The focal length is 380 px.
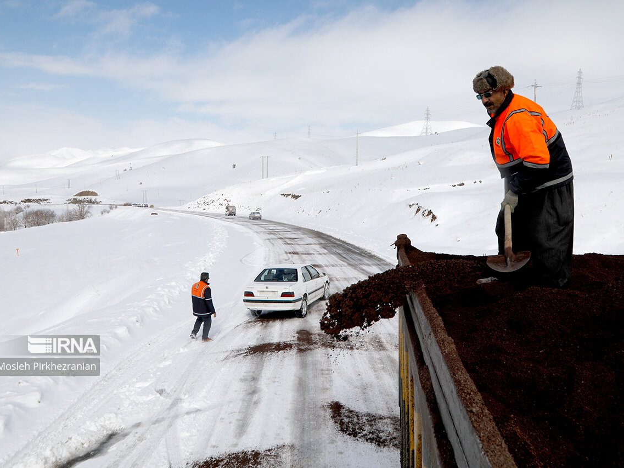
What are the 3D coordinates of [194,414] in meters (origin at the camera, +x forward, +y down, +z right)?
(5.19, 2.47, -1.61)

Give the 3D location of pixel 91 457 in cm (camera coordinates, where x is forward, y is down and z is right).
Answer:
(440, 259, -256)

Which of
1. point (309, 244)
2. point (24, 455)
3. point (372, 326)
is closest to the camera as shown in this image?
point (24, 455)

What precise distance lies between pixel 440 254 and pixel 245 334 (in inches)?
215

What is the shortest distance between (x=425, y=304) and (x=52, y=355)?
818 centimetres

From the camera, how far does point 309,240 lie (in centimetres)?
2473

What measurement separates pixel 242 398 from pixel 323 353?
2036 mm

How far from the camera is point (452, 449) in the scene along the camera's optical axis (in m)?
1.44

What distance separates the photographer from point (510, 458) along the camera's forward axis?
1039 mm

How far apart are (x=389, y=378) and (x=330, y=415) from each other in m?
1.35

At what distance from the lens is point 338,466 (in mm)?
4045

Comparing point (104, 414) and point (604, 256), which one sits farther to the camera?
point (104, 414)

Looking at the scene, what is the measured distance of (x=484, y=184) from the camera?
26.5 m

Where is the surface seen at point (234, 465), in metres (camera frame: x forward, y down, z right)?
(4.11, 2.51, -0.84)

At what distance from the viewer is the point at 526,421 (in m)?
1.45

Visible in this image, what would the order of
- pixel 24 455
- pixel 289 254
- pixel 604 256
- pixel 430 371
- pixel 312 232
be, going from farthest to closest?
pixel 312 232 > pixel 289 254 > pixel 24 455 > pixel 604 256 > pixel 430 371

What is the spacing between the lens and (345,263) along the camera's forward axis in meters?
16.2

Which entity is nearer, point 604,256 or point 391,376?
point 604,256

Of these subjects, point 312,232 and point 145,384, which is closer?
point 145,384

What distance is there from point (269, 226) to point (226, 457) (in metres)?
31.6

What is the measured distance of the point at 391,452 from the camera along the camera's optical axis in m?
4.20

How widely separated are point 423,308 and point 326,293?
376 inches

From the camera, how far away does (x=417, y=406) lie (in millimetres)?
2120
